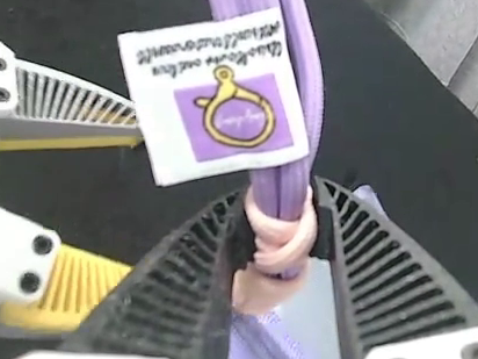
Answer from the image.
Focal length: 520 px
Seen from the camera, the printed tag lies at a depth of 9.9 cm.
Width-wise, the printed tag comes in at 3.0 cm.
